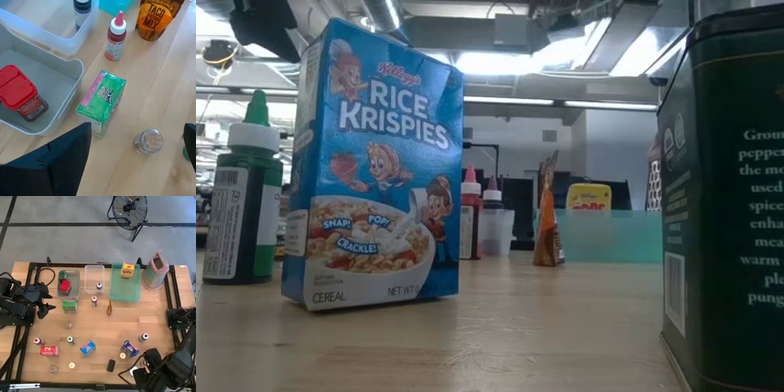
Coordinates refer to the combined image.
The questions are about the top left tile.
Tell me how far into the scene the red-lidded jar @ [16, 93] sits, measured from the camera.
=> Approx. 25.0 centimeters.
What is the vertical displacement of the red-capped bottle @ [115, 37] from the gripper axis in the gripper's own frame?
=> Up: 5.2 centimeters.
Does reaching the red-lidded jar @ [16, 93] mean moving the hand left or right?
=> Left.
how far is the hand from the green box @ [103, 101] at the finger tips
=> Approx. 12.2 centimeters.
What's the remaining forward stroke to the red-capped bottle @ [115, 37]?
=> Approx. 24.6 centimeters.
